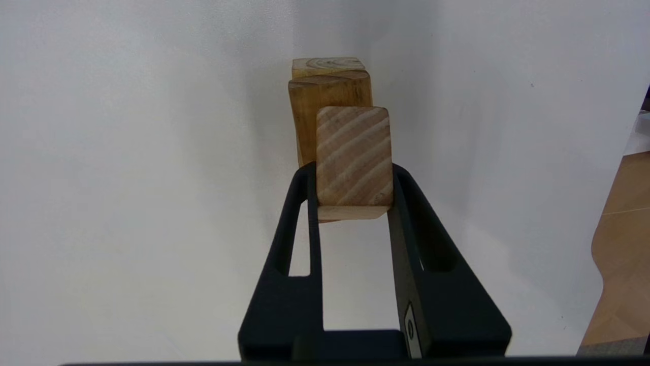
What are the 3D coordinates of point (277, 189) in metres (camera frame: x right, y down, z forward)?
(-0.029, 0.001, 0.183)

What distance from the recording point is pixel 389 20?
0.468 feet

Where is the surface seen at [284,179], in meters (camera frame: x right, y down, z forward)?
(-0.025, -0.004, 0.180)

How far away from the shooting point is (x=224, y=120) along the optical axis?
16.1 centimetres

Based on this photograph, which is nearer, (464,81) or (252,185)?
(464,81)

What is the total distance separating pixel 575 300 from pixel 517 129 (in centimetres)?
16.7

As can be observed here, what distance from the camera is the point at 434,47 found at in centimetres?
15.0

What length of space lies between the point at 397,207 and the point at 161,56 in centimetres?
12.3

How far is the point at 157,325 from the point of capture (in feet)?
0.77

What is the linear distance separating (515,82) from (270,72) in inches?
4.70

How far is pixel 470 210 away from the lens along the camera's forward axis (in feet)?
0.65

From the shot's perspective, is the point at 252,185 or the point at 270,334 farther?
the point at 252,185

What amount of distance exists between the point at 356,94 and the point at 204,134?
0.290 ft

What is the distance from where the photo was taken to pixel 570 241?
219 mm

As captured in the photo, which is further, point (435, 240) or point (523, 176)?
point (523, 176)

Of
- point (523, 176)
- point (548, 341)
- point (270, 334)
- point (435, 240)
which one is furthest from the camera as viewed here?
point (548, 341)

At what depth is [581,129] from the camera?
17.7 cm

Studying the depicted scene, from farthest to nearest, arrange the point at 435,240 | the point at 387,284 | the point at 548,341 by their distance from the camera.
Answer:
1. the point at 548,341
2. the point at 387,284
3. the point at 435,240

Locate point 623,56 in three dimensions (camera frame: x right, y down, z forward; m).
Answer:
(0.142, -0.064, 0.158)

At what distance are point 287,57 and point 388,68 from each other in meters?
0.05

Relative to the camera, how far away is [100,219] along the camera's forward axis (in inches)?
7.29

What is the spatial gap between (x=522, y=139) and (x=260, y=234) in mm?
158

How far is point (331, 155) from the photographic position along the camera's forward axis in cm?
10.5
